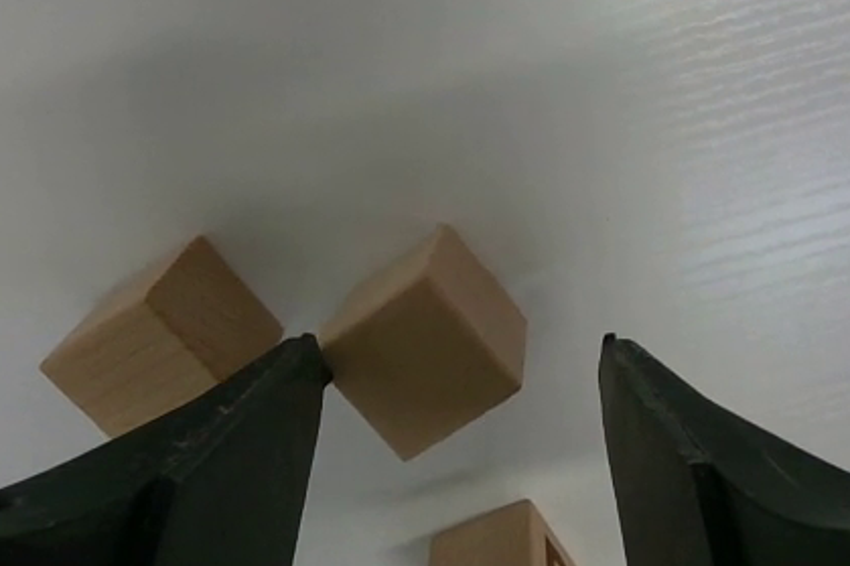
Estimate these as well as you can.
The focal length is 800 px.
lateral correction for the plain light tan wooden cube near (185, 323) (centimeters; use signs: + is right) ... -5.2
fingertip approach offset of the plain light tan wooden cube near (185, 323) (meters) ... 0.006
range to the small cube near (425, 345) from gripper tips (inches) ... 0.5
